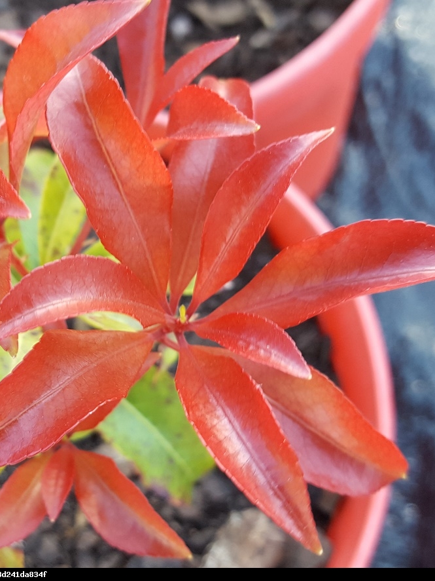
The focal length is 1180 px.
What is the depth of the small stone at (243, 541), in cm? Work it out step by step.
Opposite edges: (208, 547), (286, 547)
True size ≈ 2.2 cm
Apparent size = 286 − 208 = 78 px
Distance from the camera = focal length × true size ÷ apparent size = 1180 × 2.2 ÷ 78 = 33.3 cm
